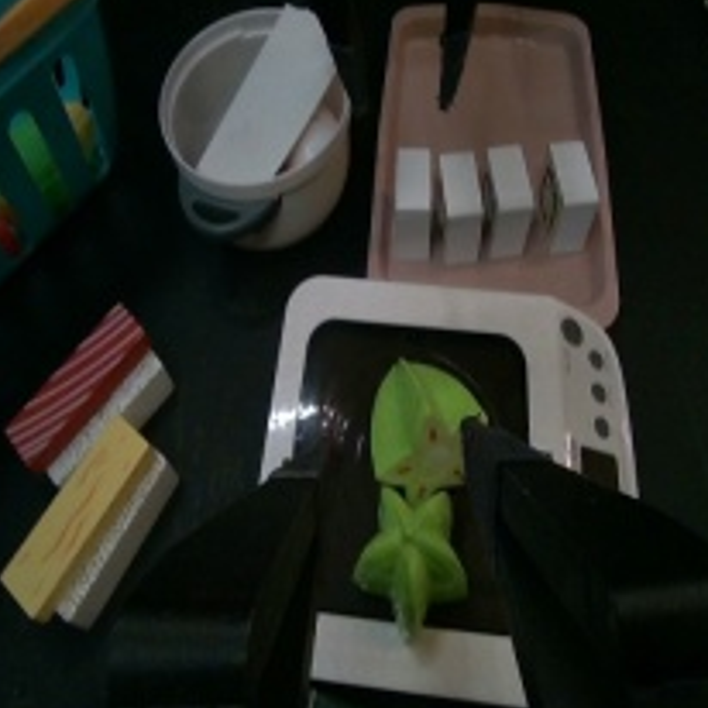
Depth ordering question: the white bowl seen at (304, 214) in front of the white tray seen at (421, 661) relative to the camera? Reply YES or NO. NO
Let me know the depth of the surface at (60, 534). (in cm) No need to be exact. 26 centimetres
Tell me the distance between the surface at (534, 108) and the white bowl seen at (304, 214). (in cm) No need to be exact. 19 centimetres
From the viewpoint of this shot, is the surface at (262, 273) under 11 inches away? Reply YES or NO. NO
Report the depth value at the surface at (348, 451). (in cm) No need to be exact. 28 centimetres
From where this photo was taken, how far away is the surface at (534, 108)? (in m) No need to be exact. 0.40 metres
